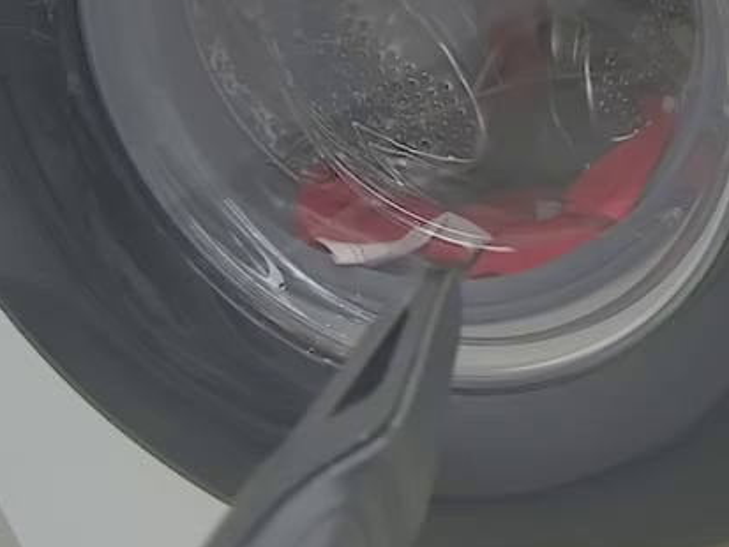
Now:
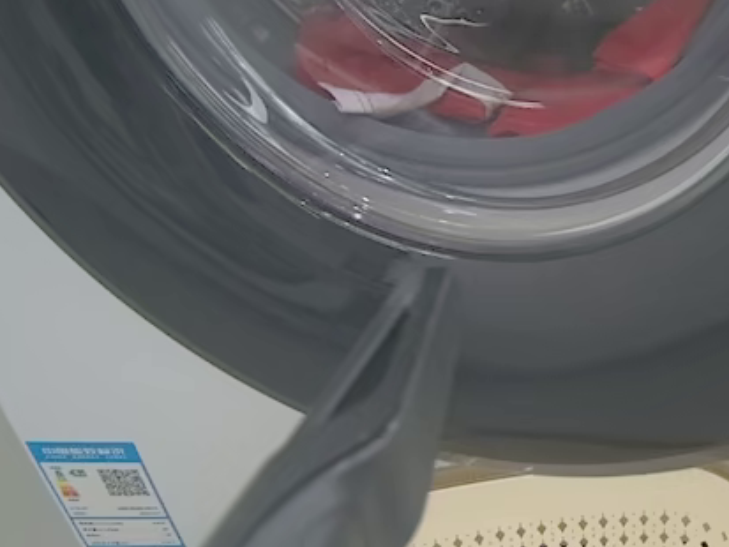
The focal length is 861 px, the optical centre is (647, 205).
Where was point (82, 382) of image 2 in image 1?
[98, 520]
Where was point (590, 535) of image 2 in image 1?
out of view
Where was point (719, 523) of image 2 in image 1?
out of view
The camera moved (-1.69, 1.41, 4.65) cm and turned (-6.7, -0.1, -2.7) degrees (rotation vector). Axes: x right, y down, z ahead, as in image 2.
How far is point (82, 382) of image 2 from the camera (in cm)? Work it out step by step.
Same point in image 1: (98, 520)
Lens distortion: too large to triangulate
Depth by eye ~ 48.5 cm
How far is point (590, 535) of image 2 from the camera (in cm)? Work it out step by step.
Same point in image 1: out of view, so can't triangulate
Depth by eye ~ 48.6 cm
